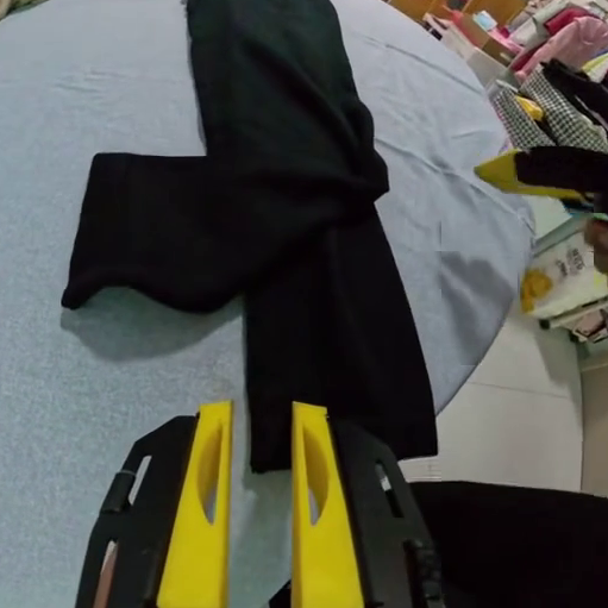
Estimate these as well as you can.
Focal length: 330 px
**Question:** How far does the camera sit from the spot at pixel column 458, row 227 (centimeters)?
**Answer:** Approximately 38.2 centimeters

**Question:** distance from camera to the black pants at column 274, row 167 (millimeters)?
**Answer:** Approximately 326 millimeters

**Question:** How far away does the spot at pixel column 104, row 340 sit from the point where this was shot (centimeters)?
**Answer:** Approximately 22.0 centimeters

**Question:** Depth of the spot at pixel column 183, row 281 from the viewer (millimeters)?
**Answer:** Approximately 248 millimeters

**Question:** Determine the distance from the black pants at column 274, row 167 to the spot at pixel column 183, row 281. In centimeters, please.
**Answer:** Approximately 15.3 centimeters

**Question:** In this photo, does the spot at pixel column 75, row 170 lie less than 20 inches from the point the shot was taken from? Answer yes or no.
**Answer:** Yes

